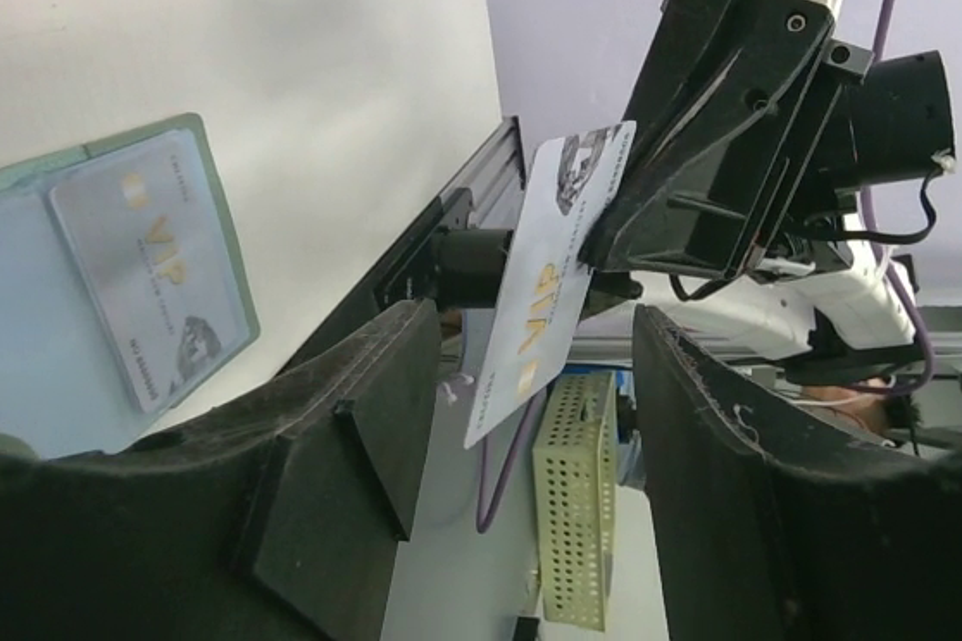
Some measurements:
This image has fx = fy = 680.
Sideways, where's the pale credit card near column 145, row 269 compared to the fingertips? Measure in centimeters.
My estimate is 13.9 centimeters left.
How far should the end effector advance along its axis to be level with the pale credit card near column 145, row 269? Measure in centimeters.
5.6 centimeters or so.
